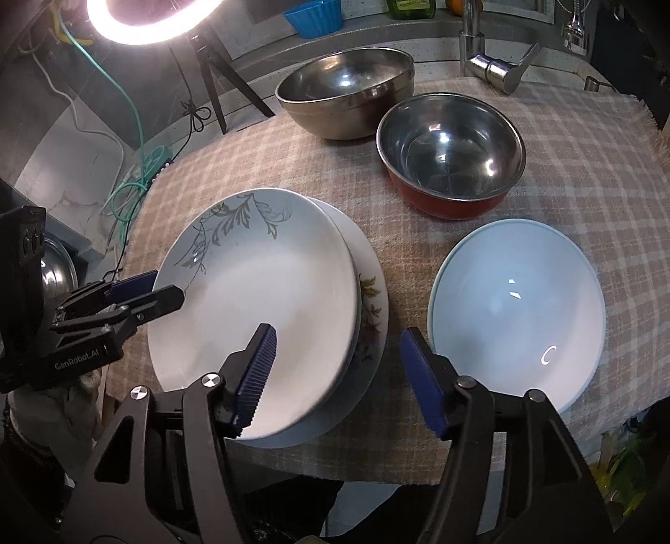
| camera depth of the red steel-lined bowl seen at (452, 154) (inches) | 7.4 |
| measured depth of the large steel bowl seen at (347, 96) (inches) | 6.9 |
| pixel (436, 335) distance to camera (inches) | 4.5 |
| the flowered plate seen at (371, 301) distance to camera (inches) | 6.3 |
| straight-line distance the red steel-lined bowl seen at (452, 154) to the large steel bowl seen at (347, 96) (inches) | 3.9 |
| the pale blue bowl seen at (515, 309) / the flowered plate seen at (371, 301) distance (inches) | 3.8 |
